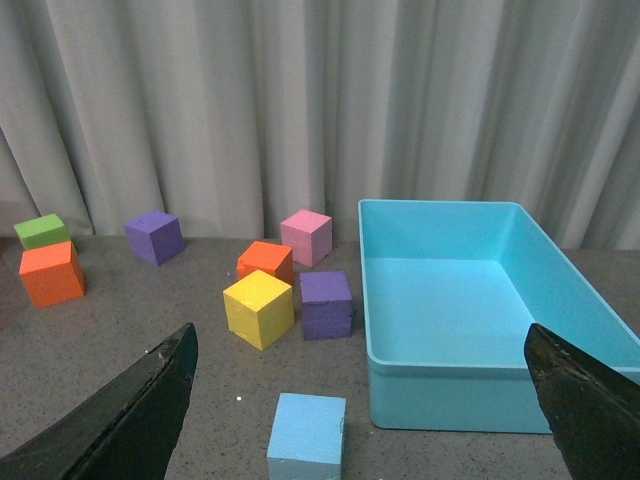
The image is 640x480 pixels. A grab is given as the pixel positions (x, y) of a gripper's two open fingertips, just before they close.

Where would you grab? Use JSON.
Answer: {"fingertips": [[20, 282], [87, 264]]}

